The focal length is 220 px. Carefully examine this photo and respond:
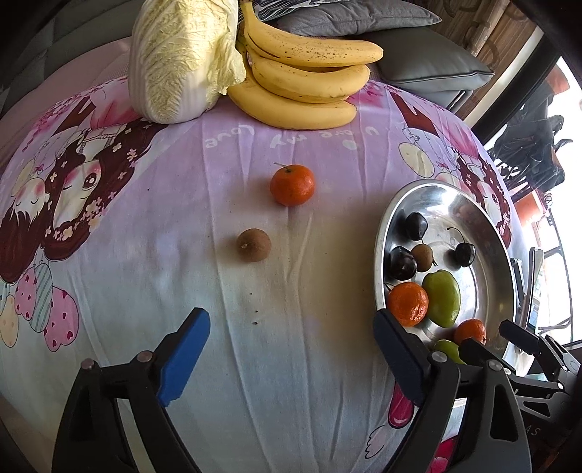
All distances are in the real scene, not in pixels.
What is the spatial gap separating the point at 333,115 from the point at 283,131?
0.06m

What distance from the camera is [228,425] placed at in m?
0.12

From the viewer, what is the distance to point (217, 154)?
192mm

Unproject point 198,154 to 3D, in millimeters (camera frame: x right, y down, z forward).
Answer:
(-88, -92, 188)

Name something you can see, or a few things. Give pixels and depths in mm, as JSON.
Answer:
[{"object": "table", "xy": [291, 364], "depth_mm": 144}, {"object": "loose longan", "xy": [253, 245], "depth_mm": 155}, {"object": "loose tangerine", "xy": [293, 185], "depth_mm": 170}]

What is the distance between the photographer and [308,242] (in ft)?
0.59

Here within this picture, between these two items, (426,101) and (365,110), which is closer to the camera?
(365,110)

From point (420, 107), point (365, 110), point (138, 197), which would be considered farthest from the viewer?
point (420, 107)

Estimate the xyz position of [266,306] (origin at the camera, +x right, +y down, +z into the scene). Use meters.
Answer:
(-0.017, 0.040, 0.157)

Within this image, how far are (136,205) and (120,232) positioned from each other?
1.13 inches

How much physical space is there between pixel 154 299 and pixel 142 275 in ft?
0.07

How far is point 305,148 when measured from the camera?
216 millimetres

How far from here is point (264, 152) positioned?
204mm

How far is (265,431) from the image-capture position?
122mm

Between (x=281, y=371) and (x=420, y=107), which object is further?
(x=420, y=107)

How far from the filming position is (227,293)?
0.510 ft

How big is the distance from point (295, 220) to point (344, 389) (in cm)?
14.2

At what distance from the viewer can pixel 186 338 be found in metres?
0.08
